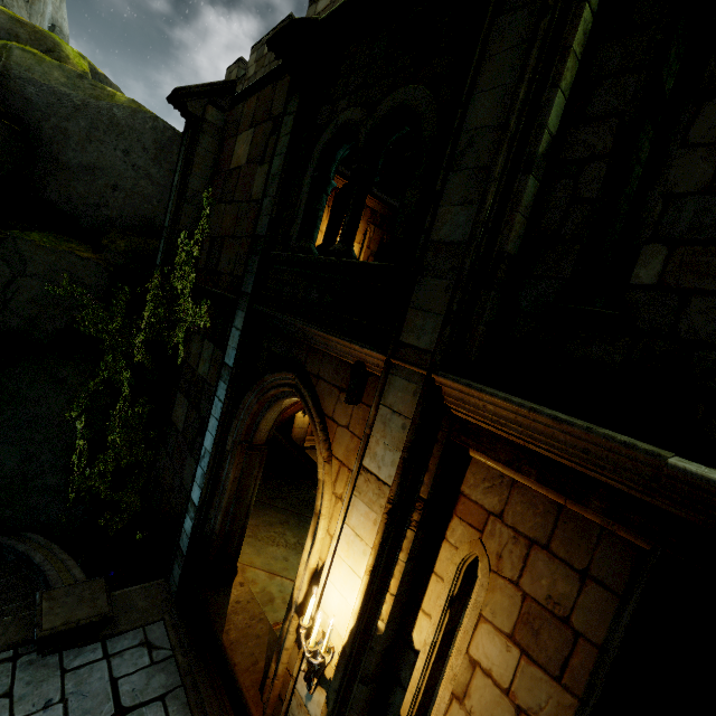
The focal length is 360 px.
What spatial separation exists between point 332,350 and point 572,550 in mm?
2978

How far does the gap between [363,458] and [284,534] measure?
6575mm

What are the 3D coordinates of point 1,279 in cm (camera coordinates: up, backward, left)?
(189, -859, 855)

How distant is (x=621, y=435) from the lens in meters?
2.25

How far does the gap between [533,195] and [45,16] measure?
27.3m

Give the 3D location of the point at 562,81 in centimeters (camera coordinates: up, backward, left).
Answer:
(220, -285, -162)

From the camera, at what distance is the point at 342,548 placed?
363cm

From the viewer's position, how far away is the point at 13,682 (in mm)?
4727

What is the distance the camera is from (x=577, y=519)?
101 inches

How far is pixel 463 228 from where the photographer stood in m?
3.09

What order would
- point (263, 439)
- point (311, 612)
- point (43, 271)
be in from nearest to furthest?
point (311, 612) → point (263, 439) → point (43, 271)

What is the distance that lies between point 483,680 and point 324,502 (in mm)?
2064

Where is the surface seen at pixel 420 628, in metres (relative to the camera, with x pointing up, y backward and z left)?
(-2.53, -3.36, -0.58)

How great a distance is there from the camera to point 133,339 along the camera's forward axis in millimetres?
9750

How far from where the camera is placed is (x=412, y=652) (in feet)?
11.1

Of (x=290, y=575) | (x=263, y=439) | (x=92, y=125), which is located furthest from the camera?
(x=92, y=125)

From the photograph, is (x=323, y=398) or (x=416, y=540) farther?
(x=323, y=398)

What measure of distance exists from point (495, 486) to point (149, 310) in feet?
28.6

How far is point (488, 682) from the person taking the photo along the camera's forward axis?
287 centimetres

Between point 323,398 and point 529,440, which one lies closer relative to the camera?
point 529,440

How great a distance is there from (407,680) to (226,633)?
3260 millimetres

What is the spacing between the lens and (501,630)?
2838 mm

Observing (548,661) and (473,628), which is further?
(473,628)
